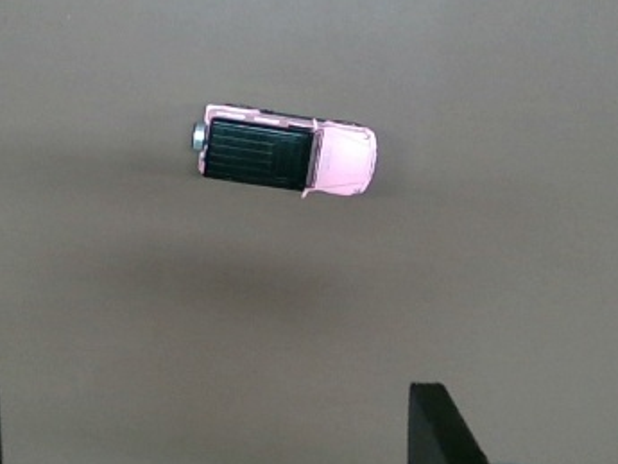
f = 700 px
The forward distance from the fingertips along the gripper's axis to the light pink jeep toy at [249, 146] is 30.9 cm.
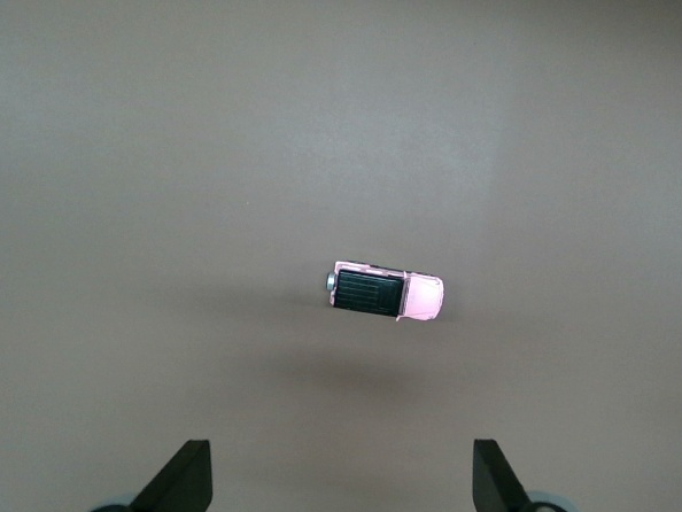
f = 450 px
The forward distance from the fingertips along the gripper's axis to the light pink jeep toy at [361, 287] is 30.9 cm.
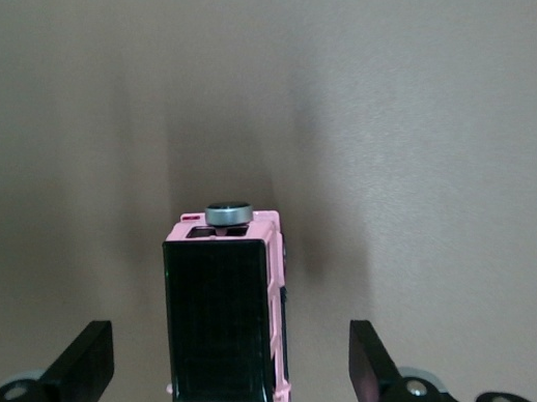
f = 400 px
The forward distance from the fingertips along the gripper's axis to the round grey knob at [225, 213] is 1.1 cm.
